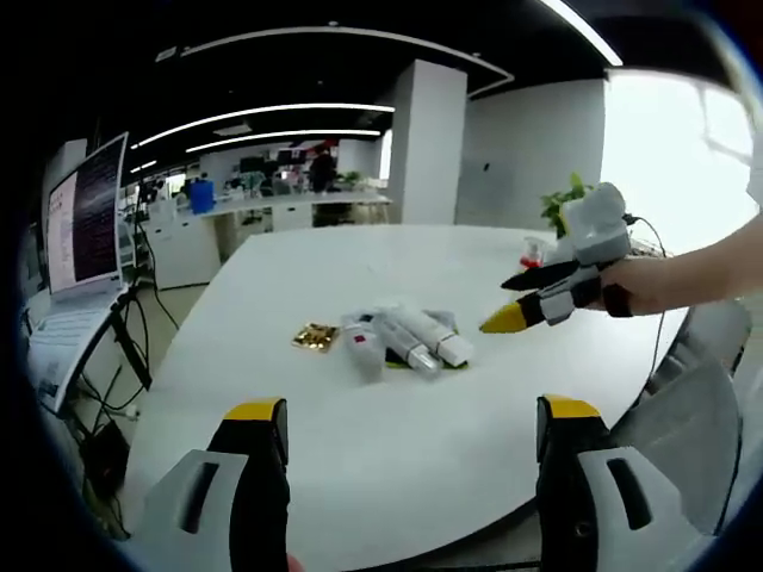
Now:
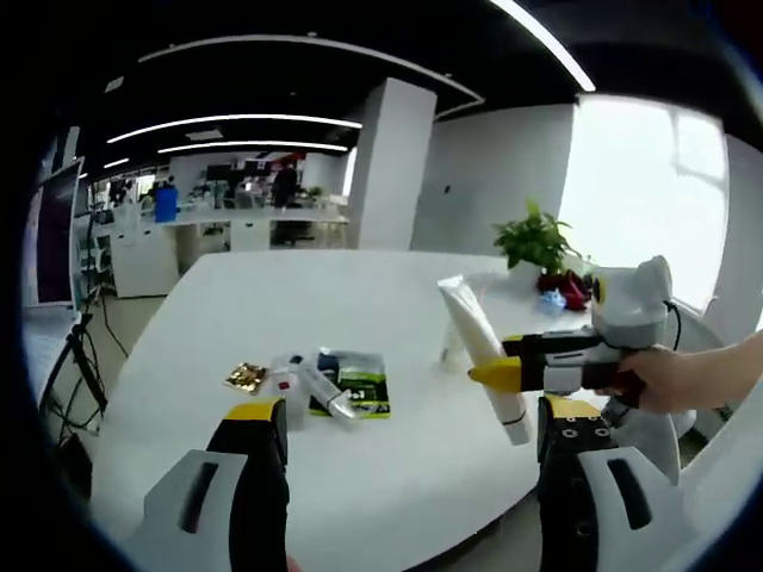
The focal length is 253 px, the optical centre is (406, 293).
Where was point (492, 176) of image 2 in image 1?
[530, 153]
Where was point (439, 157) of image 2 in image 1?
[475, 136]
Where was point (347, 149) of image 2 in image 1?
[380, 133]
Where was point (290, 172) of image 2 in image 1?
[326, 158]
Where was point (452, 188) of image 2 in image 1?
[491, 166]
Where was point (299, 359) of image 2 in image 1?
[369, 317]
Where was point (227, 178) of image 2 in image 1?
[261, 168]
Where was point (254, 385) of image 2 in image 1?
[324, 343]
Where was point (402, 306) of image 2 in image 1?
[461, 271]
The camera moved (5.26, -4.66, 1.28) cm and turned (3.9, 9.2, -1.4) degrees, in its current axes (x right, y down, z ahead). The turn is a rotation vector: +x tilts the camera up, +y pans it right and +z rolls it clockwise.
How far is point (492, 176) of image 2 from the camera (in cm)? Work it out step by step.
In image 1: (530, 153)
Lens distortion: too large to triangulate
Estimated depth ≈ 259.1 cm
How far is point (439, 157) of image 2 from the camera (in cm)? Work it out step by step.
In image 1: (475, 136)
Lens distortion: too large to triangulate
Estimated depth ≈ 329.7 cm
